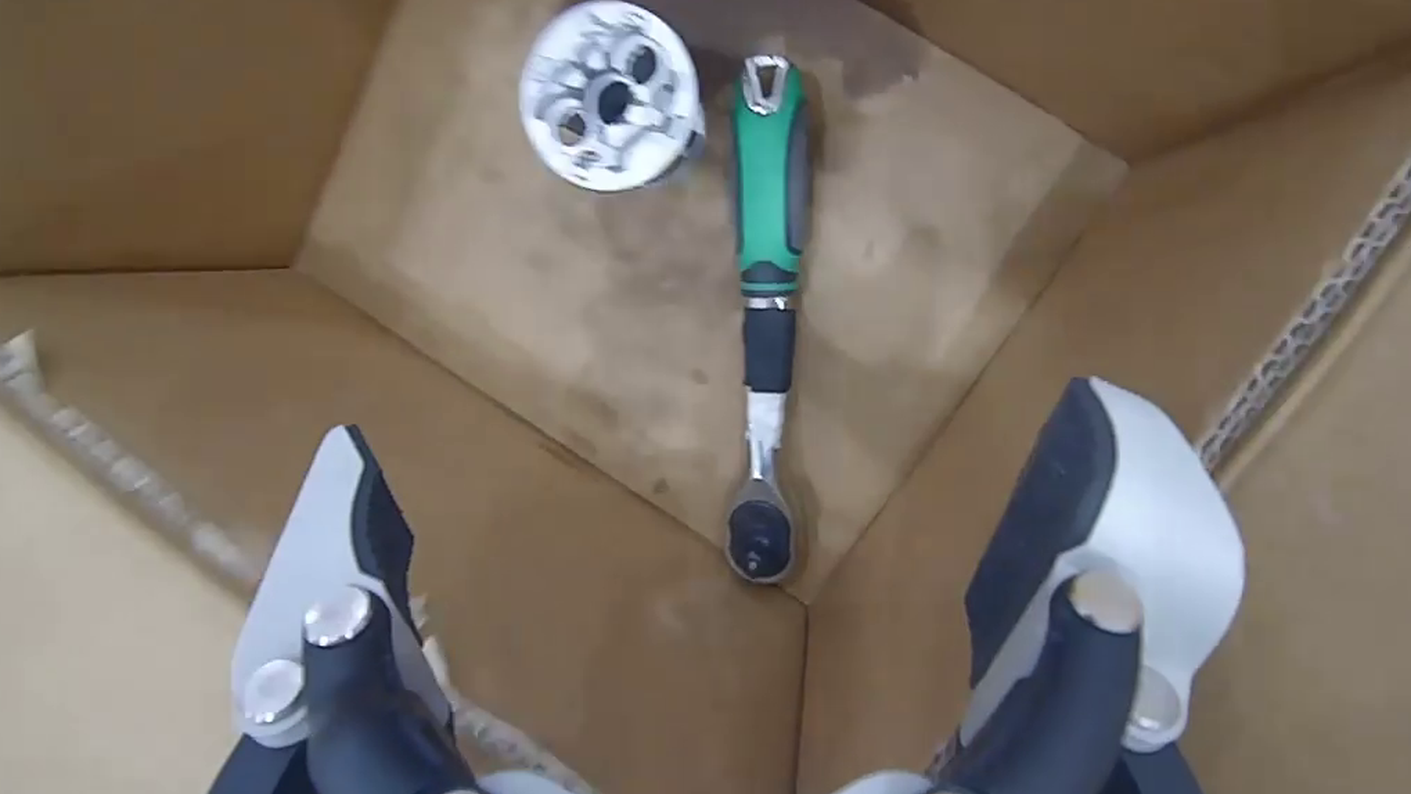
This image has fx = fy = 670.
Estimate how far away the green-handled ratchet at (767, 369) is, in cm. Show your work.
Physical span ≈ 20.6 cm
Edge pixels: (765, 584), (772, 56)
Span in the image = sqrt((772 - 765)^2 + (584 - 56)^2) = 528 px
Distance from the camera = focal length * physical span / span in the image = 670 * 20.6 / 528 = 26.1 cm
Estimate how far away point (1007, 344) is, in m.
0.256
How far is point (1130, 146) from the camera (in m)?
0.226
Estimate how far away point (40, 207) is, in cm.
19.3
